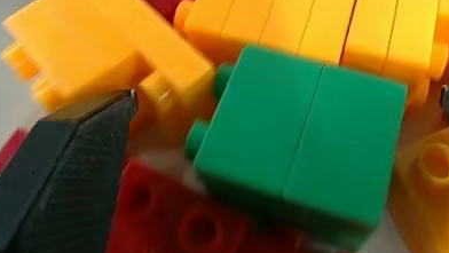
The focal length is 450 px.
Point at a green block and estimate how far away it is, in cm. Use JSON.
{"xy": [338, 181], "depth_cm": 8.3}
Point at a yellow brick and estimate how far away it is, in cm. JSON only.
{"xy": [323, 42], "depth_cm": 10.5}
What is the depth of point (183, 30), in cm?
11.3
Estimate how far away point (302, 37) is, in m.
0.106
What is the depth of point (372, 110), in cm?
9.0
